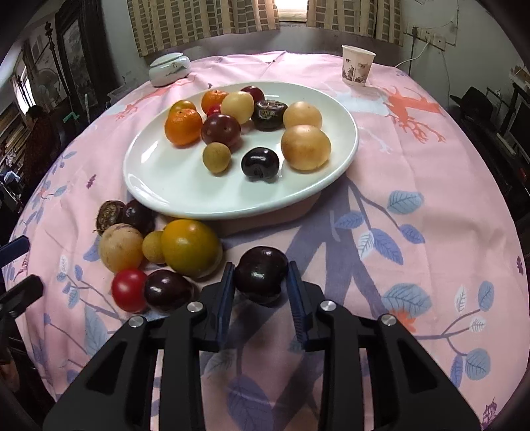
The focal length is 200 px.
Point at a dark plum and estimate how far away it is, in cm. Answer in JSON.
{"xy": [261, 273], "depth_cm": 10.4}
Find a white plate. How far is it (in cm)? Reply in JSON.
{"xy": [172, 186], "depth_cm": 18.3}
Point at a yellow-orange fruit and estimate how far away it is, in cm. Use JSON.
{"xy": [191, 247], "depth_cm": 11.6}
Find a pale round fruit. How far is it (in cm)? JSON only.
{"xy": [120, 247], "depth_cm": 12.0}
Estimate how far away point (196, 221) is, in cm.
12.5
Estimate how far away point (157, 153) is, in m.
0.217
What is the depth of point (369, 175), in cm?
17.3
